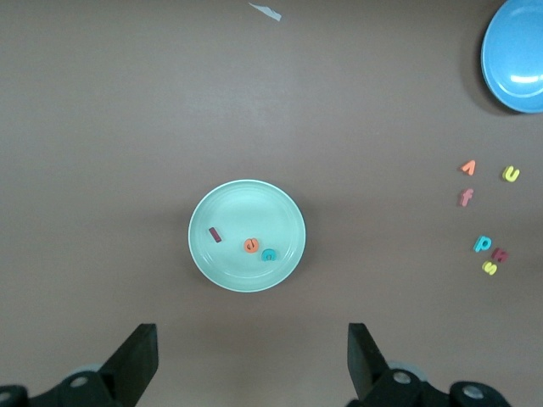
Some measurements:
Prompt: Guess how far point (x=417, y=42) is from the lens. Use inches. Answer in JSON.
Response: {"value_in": 21.4}

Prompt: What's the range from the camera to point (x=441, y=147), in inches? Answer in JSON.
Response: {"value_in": 22.8}

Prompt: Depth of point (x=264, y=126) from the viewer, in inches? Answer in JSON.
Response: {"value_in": 21.6}

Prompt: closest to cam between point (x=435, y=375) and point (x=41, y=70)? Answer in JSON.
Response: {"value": "point (x=41, y=70)"}

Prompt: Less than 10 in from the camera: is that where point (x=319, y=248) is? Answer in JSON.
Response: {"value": false}

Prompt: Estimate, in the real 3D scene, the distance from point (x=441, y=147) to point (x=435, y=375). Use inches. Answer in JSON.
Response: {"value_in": 18.0}

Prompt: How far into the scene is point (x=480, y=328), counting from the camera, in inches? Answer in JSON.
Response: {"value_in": 25.6}

